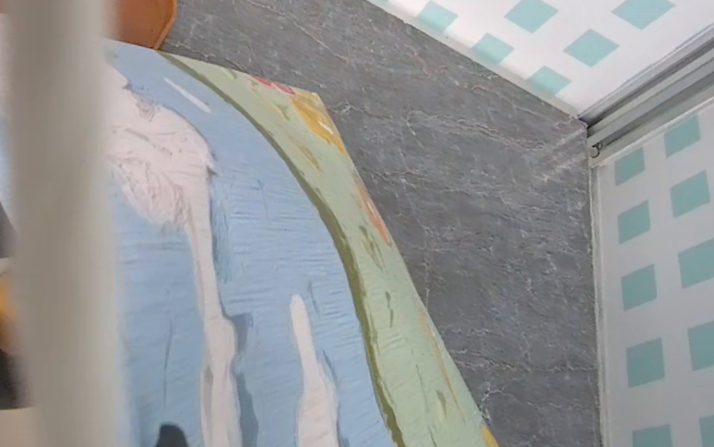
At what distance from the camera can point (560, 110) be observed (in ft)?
2.227

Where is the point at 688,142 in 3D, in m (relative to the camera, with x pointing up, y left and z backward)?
(0.070, -0.254, -0.623)

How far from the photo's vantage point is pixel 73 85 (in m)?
0.063

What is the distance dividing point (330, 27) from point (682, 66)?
29.2 centimetres

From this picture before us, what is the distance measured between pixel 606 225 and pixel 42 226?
641 millimetres

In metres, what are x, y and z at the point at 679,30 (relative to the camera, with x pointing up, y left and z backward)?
(0.155, -0.250, -0.609)

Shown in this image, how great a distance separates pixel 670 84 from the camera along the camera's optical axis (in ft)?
2.048

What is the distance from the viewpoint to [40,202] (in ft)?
0.214

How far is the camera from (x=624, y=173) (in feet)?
2.186

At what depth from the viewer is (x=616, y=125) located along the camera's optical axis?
0.664 meters

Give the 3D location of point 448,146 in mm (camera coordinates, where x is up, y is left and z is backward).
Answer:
(60, -66, -542)

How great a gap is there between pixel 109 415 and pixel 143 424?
0.033 meters

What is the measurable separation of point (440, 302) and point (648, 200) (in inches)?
9.83

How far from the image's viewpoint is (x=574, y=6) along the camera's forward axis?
600 mm

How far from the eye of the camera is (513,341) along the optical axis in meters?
0.495

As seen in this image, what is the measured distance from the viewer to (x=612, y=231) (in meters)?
0.651
